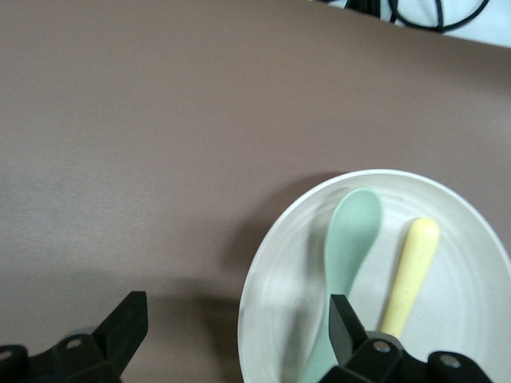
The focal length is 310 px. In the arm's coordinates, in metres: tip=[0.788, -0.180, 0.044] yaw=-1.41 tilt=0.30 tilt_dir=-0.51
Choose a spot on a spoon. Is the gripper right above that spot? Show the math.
Spoon: at (355, 223)
Where the gripper would land: (230, 297)
Offset right in the image ~ 0.087 m
Offset up in the image ~ 0.049 m
Image right, in the arm's axes = (cos(yaw), sin(yaw)) = (cos(-1.41), sin(-1.41)) = (0.160, -0.987)
Image up, in the arm's axes = (-sin(yaw), cos(yaw)) = (0.987, 0.160)
Move = offset right * image right + offset up * image up = 0.087 * (0.160, -0.987) + 0.049 * (0.987, 0.160) = (0.062, -0.078) m
New position = tip + move = (0.788, -0.180) + (0.062, -0.078) = (0.850, -0.258) m
Length of the move = sqrt(0.062**2 + (-0.078)**2) = 0.100 m
Lined up (within 0.02 m)? 0.100 >= 0.02, so no
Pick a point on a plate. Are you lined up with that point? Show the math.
Plate: at (460, 314)
Where the gripper would land: (230, 297)
Offset right in the image ~ 0.171 m
Offset up in the image ~ -0.021 m
Image right, in the arm's axes = (cos(yaw), sin(yaw)) = (cos(-1.41), sin(-1.41)) = (0.160, -0.987)
Image up, in the arm's axes = (-sin(yaw), cos(yaw)) = (0.987, 0.160)
Move = offset right * image right + offset up * image up = 0.171 * (0.160, -0.987) + (-0.021) * (0.987, 0.160) = (0.007, -0.172) m
New position = tip + move = (0.788, -0.180) + (0.007, -0.172) = (0.795, -0.352) m
Length of the move = sqrt(0.007**2 + (-0.172)**2) = 0.172 m
Lined up (within 0.02 m)? 0.172 >= 0.02, so no
